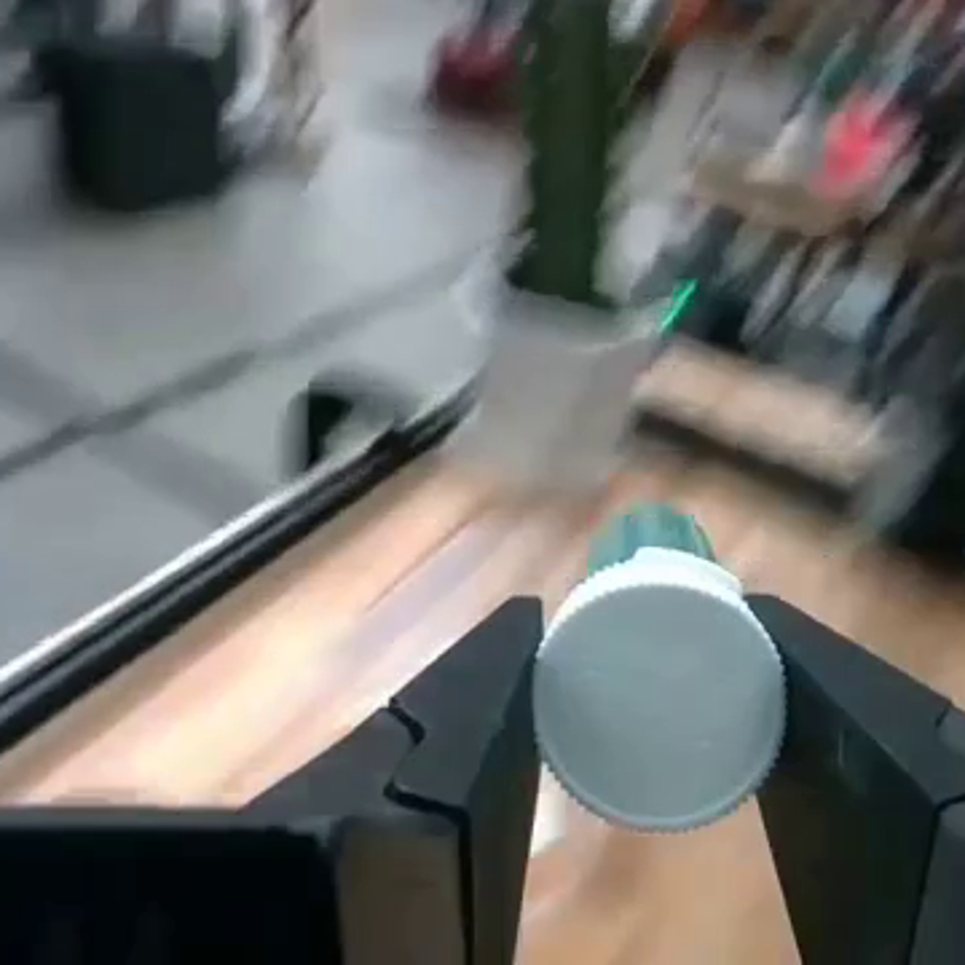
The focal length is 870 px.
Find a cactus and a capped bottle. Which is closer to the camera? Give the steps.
Cactus: at (566, 135), depth ≈ 52.8 cm
Capped bottle: at (660, 695), depth ≈ 8.8 cm
Compare the depths: 8.8 < 52.8
Closer: capped bottle
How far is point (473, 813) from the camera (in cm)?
6.1
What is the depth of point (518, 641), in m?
0.09
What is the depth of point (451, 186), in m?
4.51
